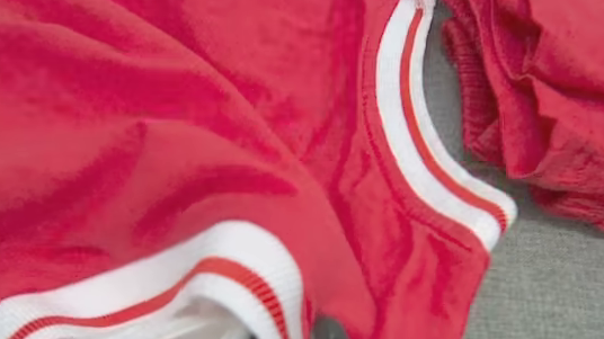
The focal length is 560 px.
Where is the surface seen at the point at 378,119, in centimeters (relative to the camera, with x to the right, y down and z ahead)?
(2.4, -1.5, 18.3)

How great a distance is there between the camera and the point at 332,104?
195mm

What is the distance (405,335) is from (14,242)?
0.107 metres

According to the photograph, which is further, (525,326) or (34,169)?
(525,326)

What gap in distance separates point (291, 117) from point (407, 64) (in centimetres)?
4.5

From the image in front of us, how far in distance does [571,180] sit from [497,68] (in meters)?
0.043

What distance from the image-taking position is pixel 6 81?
171mm

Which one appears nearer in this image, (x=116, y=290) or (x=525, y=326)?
(x=116, y=290)

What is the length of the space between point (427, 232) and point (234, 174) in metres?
0.059

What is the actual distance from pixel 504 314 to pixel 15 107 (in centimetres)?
16.2

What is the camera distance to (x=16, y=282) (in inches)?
5.44

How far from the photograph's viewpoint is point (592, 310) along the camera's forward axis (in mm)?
177

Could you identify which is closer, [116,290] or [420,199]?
[116,290]

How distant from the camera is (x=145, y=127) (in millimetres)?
153

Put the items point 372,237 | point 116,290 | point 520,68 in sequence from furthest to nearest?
point 520,68, point 372,237, point 116,290

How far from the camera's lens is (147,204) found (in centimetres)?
14.5

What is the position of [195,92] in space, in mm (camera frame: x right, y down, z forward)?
(-33, -23, 176)

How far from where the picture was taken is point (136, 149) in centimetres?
15.0

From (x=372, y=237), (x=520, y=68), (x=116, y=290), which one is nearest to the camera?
(x=116, y=290)

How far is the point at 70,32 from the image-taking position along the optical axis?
0.179m

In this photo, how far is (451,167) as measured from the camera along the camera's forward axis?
176mm

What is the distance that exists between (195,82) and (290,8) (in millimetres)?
57

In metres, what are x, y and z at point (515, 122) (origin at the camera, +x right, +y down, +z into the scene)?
(0.066, -0.014, 0.179)
